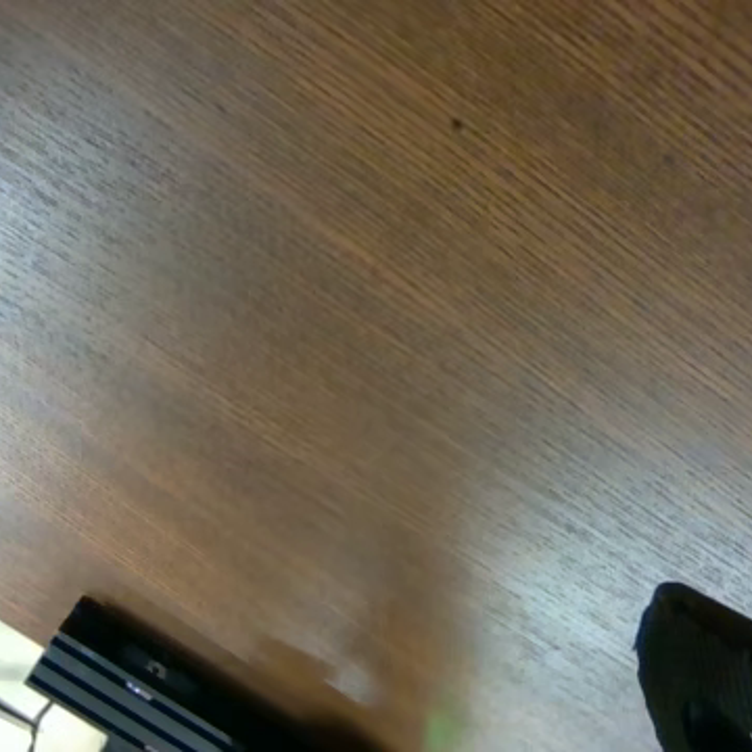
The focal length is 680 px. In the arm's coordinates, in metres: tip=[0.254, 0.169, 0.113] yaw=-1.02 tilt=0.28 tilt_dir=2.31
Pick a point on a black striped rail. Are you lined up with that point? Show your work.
Black striped rail: at (172, 679)
Spot straight below the gripper: (431, 298)
Error right in the picture ≈ -0.102 m
Error up in the picture ≈ -0.200 m
Picture right, in the arm's axes = (cos(yaw), sin(yaw)) = (cos(-1.02), sin(-1.02)) = (0.523, -0.852)
Picture up, in the arm's axes = (-sin(yaw), cos(yaw)) = (0.852, 0.523)
Move = error right · picture right + error up · picture up = -0.102 · (0.523, -0.852) + (-0.200) · (0.852, 0.523) = (-0.224, -0.018) m
New position = tip + move = (0.254, 0.169) + (-0.224, -0.018) = (0.030, 0.151) m
Distance to move = √((-0.224)² + (-0.018)²) = 0.225 m
Lined up (within 0.02 m)? 0.225 ≥ 0.02, so no
